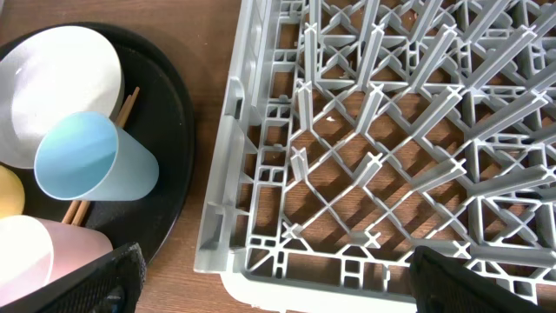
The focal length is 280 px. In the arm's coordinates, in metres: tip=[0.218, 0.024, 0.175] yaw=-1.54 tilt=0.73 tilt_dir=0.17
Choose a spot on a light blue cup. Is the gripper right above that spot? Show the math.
Light blue cup: at (95, 166)
Going straight down, the gripper lands at: (299, 248)
Gap right in the picture: about -0.202 m
Gap up in the picture: about 0.076 m
Picture right, in the arm's axes = (cos(yaw), sin(yaw)) = (cos(-1.54), sin(-1.54)) = (0.031, -1.000)
Picture up, in the arm's axes = (-sin(yaw), cos(yaw)) = (1.000, 0.031)
Move = gap right * picture right + gap up * picture up = -0.202 * (0.031, -1.000) + 0.076 * (1.000, 0.031) = (0.070, 0.204) m
Target = tip + move = (0.218, 0.024) + (0.070, 0.204) = (0.288, 0.228) m
Length of the move = sqrt(0.070^2 + 0.204^2) = 0.216 m
Lined up (within 0.02 m)? 0.216 >= 0.02, so no
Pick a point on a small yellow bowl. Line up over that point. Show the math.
Small yellow bowl: at (16, 196)
Going straight down, the gripper lands at: (299, 248)
Gap right in the picture: about -0.314 m
Gap up in the picture: about 0.053 m
Picture right, in the arm's axes = (cos(yaw), sin(yaw)) = (cos(-1.54), sin(-1.54)) = (0.031, -1.000)
Picture up, in the arm's axes = (-sin(yaw), cos(yaw)) = (1.000, 0.031)
Move = gap right * picture right + gap up * picture up = -0.314 * (0.031, -1.000) + 0.053 * (1.000, 0.031) = (0.043, 0.316) m
Target = tip + move = (0.218, 0.024) + (0.043, 0.316) = (0.261, 0.340) m
Length of the move = sqrt(0.043^2 + 0.316^2) = 0.319 m
Lined up to begin with (within 0.02 m)? 0.319 >= 0.02, so no
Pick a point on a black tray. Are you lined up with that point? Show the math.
Black tray: at (137, 221)
Going straight down, the gripper lands at: (299, 248)
Gap right in the picture: about -0.172 m
Gap up in the picture: about 0.025 m
Picture right, in the arm's axes = (cos(yaw), sin(yaw)) = (cos(-1.54), sin(-1.54)) = (0.031, -1.000)
Picture up, in the arm's axes = (-sin(yaw), cos(yaw)) = (1.000, 0.031)
Move = gap right * picture right + gap up * picture up = -0.172 * (0.031, -1.000) + 0.025 * (1.000, 0.031) = (0.020, 0.173) m
Target = tip + move = (0.218, 0.024) + (0.020, 0.173) = (0.238, 0.197) m
Length of the move = sqrt(0.020^2 + 0.173^2) = 0.174 m
Lined up (within 0.02 m)? 0.174 >= 0.02, so no
